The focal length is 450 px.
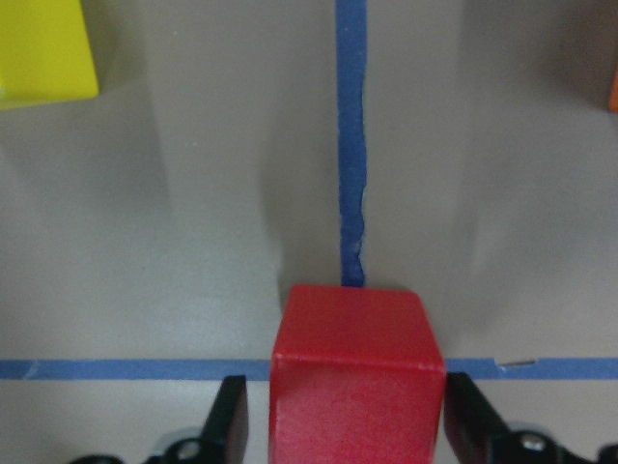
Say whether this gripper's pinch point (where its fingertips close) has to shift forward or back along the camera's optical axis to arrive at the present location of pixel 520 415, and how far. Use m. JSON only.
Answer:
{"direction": "forward", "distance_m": 0.021}

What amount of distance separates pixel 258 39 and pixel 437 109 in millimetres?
63

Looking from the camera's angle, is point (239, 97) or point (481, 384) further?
point (481, 384)

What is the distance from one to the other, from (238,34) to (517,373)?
16.2cm

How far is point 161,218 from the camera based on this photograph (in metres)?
0.167

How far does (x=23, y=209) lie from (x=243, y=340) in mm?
97

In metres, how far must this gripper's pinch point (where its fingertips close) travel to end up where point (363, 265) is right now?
0.047

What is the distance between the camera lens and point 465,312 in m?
0.170

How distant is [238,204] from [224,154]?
0.061 feet

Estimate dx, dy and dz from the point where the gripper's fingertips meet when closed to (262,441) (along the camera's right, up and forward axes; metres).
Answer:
(-0.033, -0.032, 0.034)

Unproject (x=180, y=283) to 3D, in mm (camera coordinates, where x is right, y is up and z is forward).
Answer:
(-51, -19, 175)

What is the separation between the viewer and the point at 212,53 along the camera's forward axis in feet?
0.485

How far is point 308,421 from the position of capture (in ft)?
0.413

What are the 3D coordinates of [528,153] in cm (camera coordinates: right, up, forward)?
(7.3, 2.7, 15.0)

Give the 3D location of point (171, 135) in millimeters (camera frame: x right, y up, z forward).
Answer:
(-49, 34, 157)

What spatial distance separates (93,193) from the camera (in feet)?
0.541

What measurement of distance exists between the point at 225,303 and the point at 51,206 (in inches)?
2.92

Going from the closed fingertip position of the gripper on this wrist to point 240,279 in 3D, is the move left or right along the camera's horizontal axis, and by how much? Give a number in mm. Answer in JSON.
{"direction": "left", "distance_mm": 39}

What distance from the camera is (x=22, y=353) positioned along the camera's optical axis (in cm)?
19.0

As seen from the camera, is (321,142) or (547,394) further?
(547,394)

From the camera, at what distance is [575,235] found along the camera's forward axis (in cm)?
15.8

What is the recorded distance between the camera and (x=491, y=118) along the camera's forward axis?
0.148 metres

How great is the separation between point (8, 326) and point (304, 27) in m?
0.168

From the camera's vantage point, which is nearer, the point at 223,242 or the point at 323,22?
the point at 323,22

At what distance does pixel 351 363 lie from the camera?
12.1cm
